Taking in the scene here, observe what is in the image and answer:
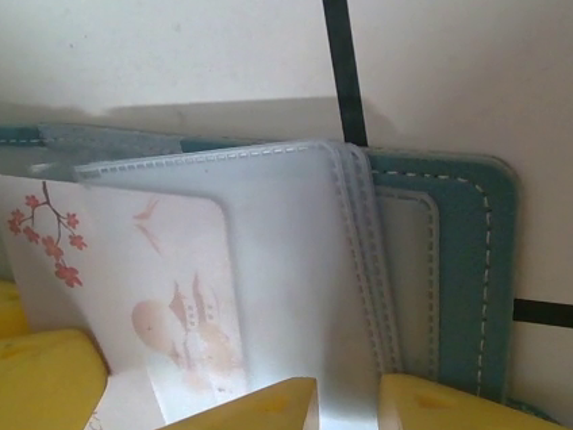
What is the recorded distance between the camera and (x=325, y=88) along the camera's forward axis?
0.267ft

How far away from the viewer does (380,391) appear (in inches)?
3.58

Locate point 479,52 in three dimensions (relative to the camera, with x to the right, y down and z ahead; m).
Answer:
(0.025, -0.021, 0.066)

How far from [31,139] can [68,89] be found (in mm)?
16

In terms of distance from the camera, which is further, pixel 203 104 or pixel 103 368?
pixel 103 368

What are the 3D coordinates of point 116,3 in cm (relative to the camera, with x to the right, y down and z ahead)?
(-3.0, -3.8, 9.8)

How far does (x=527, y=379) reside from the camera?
0.081 m

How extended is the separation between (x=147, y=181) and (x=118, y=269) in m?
0.021

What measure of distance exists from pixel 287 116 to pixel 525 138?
0.037 metres

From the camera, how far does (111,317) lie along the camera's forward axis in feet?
0.371

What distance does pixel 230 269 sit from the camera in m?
0.094

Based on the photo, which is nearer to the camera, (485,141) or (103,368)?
(485,141)

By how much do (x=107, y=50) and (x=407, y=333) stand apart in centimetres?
7.6

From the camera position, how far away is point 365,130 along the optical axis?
8.0cm

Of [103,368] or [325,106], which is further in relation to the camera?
[103,368]

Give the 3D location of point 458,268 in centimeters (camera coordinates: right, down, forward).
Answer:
(2.5, 0.8, 7.6)

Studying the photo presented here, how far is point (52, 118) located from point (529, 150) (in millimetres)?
101

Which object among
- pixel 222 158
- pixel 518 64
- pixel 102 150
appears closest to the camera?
pixel 518 64

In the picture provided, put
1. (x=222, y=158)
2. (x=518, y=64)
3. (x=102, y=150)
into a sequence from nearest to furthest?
(x=518, y=64), (x=222, y=158), (x=102, y=150)

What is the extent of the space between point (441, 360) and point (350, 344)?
0.015 meters

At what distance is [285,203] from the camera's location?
0.084 metres

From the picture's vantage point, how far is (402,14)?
70mm

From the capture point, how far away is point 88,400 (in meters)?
0.116
